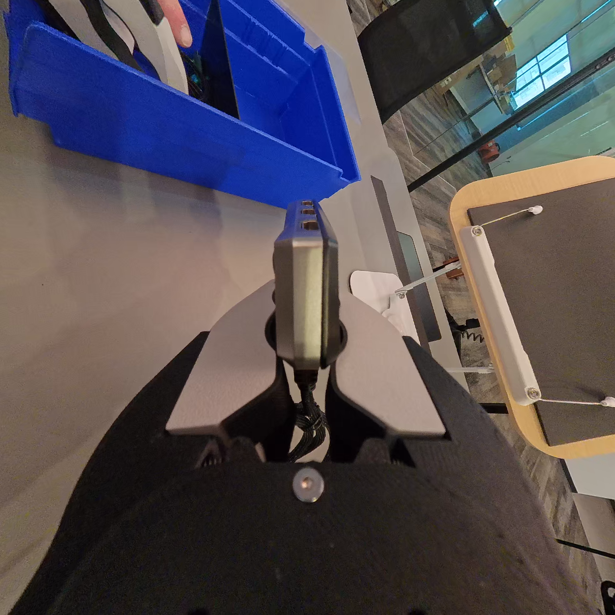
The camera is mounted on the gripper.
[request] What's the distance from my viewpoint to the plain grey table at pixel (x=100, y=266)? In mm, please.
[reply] It's roughly 208 millimeters from the lens.
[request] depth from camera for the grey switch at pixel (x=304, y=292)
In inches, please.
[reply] About 2.6 inches from the camera.
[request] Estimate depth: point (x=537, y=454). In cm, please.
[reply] The camera is 295.9 centimeters from point (x=537, y=454).
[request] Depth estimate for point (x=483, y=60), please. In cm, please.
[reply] Estimated at 452.3 centimeters.
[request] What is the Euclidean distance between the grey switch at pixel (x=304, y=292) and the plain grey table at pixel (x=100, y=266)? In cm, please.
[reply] I'd say 22.1 centimeters.
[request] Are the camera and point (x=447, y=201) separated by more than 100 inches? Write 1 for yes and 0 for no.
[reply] 1
